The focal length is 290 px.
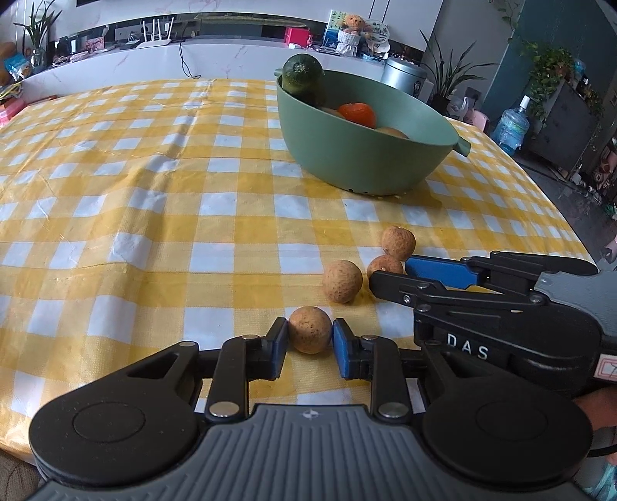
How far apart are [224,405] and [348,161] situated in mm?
206

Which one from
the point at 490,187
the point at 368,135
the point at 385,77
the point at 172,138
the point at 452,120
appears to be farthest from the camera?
the point at 385,77

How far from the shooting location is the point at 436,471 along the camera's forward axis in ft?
0.130

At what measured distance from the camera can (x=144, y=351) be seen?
0.137 metres

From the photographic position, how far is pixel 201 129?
0.986 ft

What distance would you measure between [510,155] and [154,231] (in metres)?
2.722

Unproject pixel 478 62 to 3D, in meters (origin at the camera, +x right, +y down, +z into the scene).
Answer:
(1.356, -1.568, 1.612)

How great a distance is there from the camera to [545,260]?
142 millimetres

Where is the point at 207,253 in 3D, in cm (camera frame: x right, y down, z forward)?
(-7.1, -0.3, 19.1)

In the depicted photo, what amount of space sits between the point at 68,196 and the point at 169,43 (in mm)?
1576

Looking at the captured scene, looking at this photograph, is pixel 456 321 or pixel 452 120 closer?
pixel 456 321

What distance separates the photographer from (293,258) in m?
0.204

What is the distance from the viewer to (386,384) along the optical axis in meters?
0.071

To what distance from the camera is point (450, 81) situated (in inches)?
62.11

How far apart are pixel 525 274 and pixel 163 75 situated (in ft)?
5.834

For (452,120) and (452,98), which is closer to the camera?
(452,120)

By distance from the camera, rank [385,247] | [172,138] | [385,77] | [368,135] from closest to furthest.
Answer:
1. [368,135]
2. [385,247]
3. [172,138]
4. [385,77]

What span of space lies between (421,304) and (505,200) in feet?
1.149

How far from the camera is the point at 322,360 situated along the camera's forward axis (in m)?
0.159

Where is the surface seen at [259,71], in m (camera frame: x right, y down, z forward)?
(-0.283, -1.051, 1.362)

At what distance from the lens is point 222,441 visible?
0.160ft

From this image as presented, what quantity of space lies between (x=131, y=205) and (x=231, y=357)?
17.9 cm

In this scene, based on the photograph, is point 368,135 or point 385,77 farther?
point 385,77
